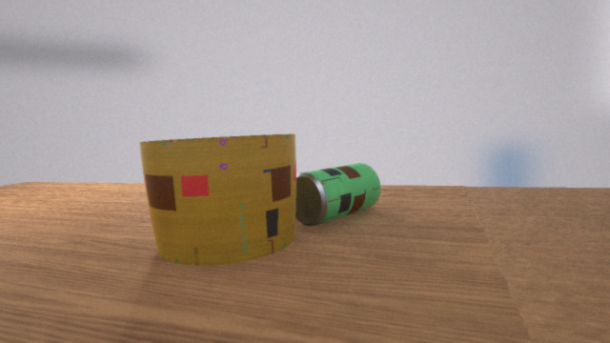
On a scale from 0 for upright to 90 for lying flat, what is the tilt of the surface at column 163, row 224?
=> ~5°
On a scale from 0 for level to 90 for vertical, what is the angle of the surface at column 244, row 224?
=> ~85°
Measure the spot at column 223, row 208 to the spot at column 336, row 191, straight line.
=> ~157 mm
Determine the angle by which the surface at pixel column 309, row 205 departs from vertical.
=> ~0°
